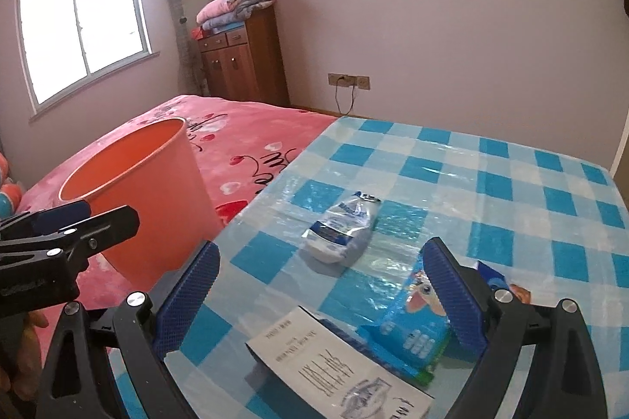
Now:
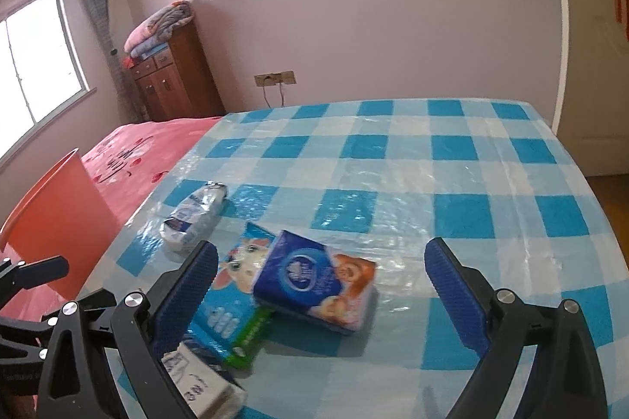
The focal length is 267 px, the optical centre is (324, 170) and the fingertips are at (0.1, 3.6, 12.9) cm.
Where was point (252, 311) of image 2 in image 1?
[446, 332]
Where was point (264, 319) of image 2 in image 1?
[449, 339]
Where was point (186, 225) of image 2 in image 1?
[345, 238]
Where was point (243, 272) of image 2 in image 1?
[435, 296]
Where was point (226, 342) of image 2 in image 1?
[422, 361]
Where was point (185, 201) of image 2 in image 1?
[333, 209]
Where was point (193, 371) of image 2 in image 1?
[397, 394]
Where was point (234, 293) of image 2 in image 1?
[429, 316]
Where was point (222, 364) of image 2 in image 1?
[414, 383]
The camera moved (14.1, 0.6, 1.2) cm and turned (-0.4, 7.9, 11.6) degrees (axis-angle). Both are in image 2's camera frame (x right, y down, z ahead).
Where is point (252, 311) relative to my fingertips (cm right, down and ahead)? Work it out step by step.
In image 1: (446, 332)
Lens distortion: too large to triangulate
Depth ≈ 16.0 cm
Right of the camera ≈ -4.9 cm
Down from the camera ≈ 9.7 cm
Offset = (right, down, depth) − fingertips = (-4.9, 9.7, 16.0) − (0.1, 3.6, 12.9) = (-5.0, 6.1, 3.1) cm
If I closed now, would that point be between the fingertips? no
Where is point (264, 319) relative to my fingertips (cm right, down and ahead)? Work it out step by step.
In image 1: (449, 339)
Lens distortion: too large to triangulate
Depth ≈ 16.2 cm
Right of the camera ≈ -4.2 cm
Down from the camera ≈ 10.5 cm
Offset = (right, down, depth) − fingertips = (-4.2, 10.5, 16.2) − (0.1, 3.6, 12.9) = (-4.3, 6.9, 3.3) cm
If I closed now, would that point be between the fingertips? no
